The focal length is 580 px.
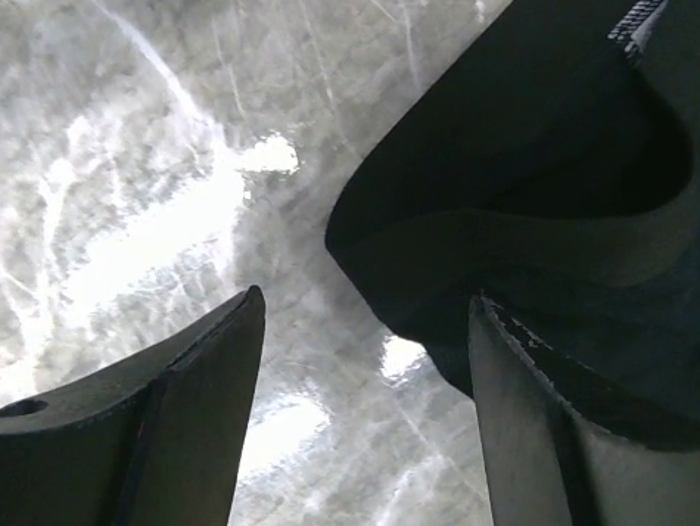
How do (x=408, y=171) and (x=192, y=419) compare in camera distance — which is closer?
(x=192, y=419)

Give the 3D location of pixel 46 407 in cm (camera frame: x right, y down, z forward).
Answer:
(-3.9, 1.9, 7.8)

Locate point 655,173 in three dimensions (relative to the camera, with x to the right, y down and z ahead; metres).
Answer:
(0.102, -0.030, 0.184)

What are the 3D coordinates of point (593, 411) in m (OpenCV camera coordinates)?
(0.032, 0.020, 0.075)

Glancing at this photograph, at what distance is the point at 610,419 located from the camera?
72 mm

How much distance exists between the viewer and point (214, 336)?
0.112m

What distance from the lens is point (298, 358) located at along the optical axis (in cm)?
20.2

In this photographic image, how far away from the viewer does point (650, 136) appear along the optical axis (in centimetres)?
18.4

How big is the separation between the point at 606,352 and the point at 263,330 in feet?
0.399

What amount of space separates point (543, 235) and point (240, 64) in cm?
11.0

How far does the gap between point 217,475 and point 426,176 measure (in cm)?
11.4

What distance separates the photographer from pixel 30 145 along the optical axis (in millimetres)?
186

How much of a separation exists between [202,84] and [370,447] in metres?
0.136

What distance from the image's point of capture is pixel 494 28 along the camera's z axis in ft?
0.590

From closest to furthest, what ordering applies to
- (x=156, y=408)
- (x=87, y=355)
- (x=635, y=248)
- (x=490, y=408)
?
(x=156, y=408)
(x=490, y=408)
(x=635, y=248)
(x=87, y=355)

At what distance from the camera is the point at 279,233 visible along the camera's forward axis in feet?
0.633

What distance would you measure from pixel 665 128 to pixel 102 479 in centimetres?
18.9

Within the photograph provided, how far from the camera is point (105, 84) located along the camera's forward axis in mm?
182

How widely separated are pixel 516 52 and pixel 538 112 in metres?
0.021

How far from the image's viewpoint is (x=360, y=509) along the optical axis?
214mm

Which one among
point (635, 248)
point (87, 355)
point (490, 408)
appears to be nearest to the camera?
point (490, 408)

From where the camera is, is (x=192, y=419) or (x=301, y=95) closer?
(x=192, y=419)

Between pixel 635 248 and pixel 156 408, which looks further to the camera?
pixel 635 248
